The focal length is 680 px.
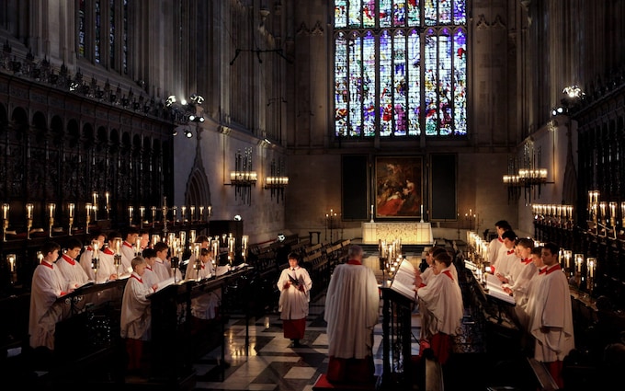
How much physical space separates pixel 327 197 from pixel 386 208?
3190 mm

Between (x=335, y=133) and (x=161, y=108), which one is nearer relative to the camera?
(x=161, y=108)

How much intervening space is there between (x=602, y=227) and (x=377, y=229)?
17.9m

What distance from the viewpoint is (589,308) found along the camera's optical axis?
8.96m

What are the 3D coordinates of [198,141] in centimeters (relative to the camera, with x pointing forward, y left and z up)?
(2309, 385, 184)

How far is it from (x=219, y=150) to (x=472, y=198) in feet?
50.5

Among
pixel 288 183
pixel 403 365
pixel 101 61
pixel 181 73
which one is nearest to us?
pixel 403 365

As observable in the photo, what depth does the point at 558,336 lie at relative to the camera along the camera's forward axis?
8297 millimetres

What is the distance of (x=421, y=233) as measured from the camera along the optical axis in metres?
31.1

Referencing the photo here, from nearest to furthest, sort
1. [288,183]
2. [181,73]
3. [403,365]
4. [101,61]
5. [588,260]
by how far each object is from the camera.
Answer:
[403,365] → [588,260] → [101,61] → [181,73] → [288,183]

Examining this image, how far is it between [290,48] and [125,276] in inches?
1044

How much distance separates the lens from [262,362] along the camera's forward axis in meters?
10.8

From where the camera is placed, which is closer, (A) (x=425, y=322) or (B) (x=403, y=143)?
(A) (x=425, y=322)

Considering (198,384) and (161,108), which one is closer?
(198,384)

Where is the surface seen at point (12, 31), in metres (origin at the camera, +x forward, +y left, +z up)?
(14.67, 6.47, 3.53)

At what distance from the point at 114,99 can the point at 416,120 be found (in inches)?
853

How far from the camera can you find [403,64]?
36094 mm

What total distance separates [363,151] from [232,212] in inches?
444

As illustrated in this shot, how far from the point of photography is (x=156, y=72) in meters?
21.3

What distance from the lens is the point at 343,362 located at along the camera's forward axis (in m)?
8.98

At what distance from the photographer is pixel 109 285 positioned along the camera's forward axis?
10312 mm

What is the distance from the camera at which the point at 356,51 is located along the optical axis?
36500 millimetres

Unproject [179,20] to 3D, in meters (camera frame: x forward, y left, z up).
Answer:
(23.25, 4.54, 5.96)
